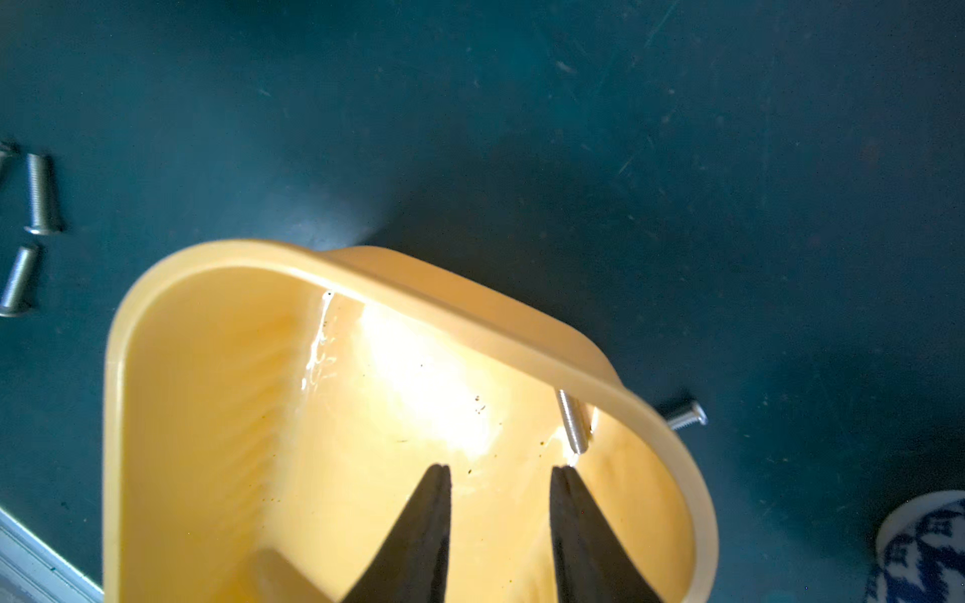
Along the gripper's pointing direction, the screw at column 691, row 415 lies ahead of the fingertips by 4.4 centimetres.
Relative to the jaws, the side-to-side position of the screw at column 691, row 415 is 8.3 centimetres right.
